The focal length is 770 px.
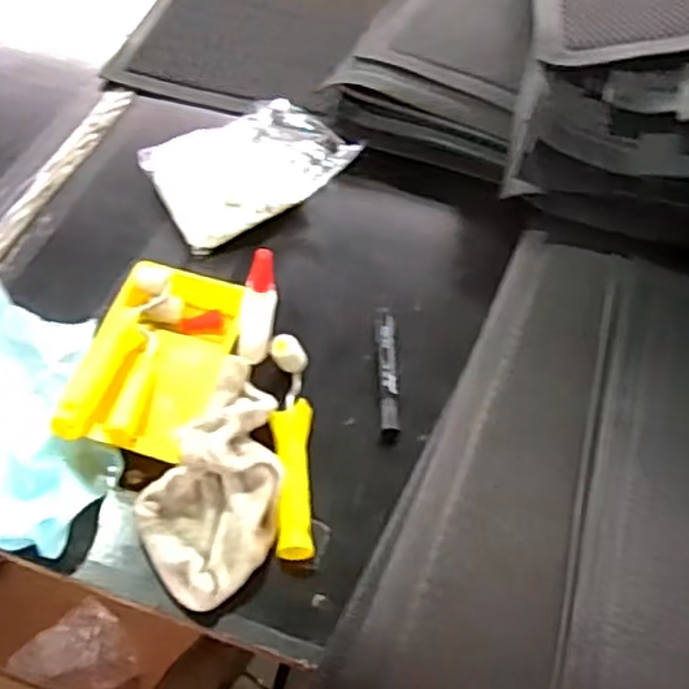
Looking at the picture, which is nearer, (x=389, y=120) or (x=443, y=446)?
(x=443, y=446)

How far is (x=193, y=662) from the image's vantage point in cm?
101.7

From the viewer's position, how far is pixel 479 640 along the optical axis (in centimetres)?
56.3

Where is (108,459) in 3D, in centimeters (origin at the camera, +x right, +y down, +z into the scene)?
(-20.7, 10.1, 66.4)

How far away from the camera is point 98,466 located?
654mm

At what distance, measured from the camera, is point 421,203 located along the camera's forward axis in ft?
3.012

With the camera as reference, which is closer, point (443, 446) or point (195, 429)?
point (195, 429)

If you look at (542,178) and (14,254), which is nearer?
(14,254)

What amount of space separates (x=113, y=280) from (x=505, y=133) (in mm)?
495

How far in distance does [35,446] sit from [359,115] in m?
0.558

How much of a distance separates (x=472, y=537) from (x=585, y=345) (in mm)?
249

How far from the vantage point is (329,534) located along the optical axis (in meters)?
0.633

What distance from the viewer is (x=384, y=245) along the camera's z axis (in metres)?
0.893

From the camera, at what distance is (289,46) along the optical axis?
1.095m

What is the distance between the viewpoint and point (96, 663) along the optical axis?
125.6cm

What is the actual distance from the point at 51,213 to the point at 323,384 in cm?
35.5

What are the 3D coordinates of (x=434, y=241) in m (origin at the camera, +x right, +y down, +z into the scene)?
(0.103, -0.120, 0.909)

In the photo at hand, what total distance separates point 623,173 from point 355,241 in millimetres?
289

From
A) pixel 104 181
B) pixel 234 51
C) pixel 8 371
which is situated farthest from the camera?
pixel 234 51

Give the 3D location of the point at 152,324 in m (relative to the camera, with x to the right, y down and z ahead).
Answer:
(-0.180, -0.019, 0.711)

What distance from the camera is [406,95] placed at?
95.9cm

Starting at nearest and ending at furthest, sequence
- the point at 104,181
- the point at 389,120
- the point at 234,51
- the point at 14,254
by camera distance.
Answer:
the point at 14,254, the point at 104,181, the point at 389,120, the point at 234,51

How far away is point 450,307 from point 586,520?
0.264m
